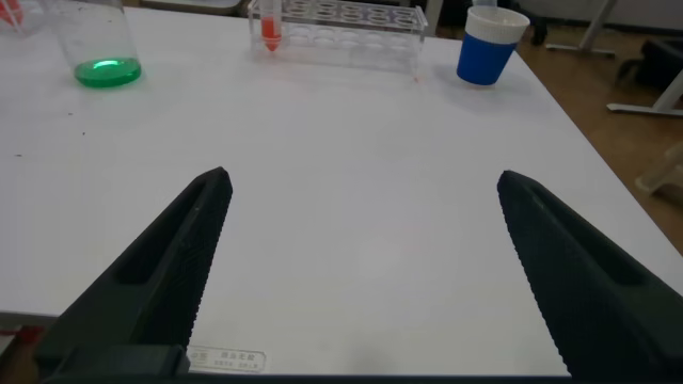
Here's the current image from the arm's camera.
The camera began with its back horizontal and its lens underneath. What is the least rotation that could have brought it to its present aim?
~46°
